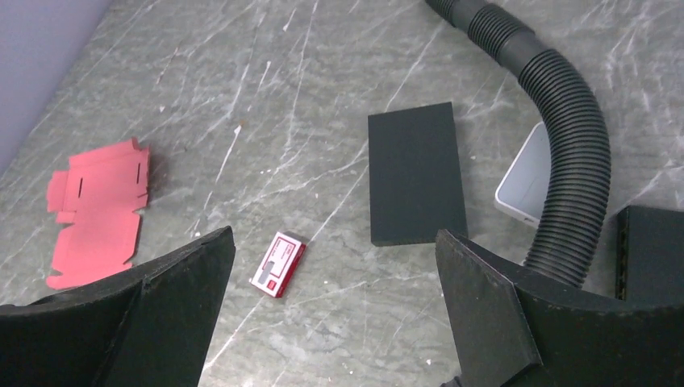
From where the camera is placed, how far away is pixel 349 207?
0.421 metres

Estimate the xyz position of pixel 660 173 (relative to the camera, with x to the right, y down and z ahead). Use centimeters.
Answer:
(30.2, -1.8, 33.6)

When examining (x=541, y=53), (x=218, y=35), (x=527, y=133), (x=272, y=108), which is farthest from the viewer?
(x=218, y=35)

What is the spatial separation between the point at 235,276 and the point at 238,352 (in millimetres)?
88

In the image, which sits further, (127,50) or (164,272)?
(127,50)

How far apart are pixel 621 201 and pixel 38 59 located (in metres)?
1.009

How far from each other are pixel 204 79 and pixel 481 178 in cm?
47.4

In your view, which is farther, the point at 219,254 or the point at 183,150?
the point at 183,150

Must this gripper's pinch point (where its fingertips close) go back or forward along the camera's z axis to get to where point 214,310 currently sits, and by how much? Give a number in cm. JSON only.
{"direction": "back", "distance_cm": 1.9}

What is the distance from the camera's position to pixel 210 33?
0.631 metres

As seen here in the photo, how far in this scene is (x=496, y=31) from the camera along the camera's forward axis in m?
0.382

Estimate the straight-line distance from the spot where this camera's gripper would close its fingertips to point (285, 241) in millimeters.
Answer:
277

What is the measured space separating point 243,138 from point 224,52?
192mm

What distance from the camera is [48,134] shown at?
675 millimetres

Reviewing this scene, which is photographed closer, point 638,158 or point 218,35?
point 638,158

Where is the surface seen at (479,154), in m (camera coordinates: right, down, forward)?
(0.149, -0.042, 0.396)

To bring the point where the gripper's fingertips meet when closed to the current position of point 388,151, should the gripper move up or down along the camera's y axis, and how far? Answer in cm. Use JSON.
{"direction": "up", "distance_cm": 6.6}

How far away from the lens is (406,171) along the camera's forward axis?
0.389 meters

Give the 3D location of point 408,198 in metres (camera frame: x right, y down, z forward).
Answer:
(0.065, 0.007, 0.377)

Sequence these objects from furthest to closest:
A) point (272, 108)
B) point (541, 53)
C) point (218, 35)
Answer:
point (218, 35), point (272, 108), point (541, 53)

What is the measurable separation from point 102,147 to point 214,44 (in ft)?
0.880

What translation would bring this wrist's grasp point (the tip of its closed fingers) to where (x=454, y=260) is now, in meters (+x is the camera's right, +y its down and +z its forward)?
(0.043, 0.005, -0.027)

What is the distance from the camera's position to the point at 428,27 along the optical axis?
0.483m

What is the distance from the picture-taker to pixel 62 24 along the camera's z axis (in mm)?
730

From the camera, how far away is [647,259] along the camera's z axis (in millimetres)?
291

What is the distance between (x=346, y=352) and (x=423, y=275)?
114mm

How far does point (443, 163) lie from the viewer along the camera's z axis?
379mm
